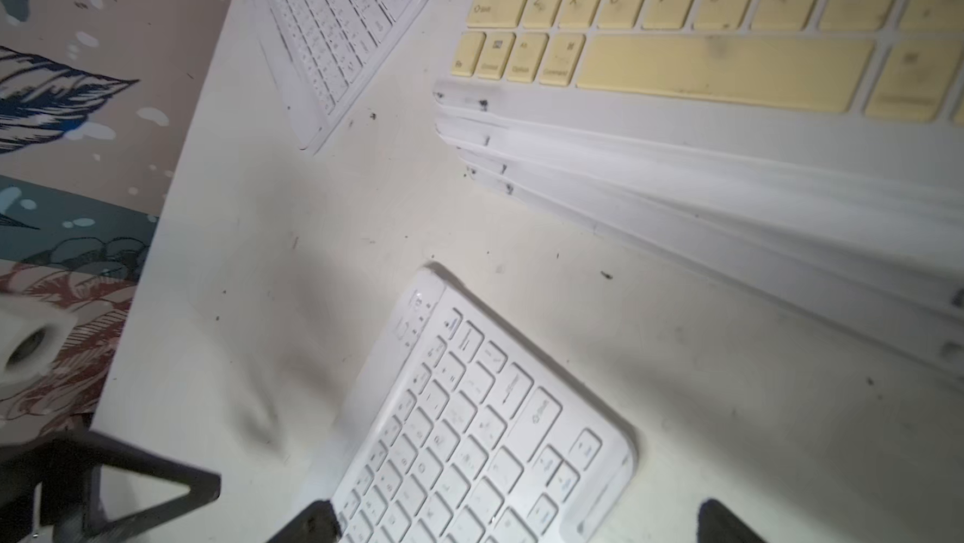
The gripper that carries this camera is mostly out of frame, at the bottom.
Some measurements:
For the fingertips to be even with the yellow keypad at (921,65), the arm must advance 4.3 cm.
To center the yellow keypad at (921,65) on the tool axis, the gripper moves 9.8 cm right and 9.8 cm up.
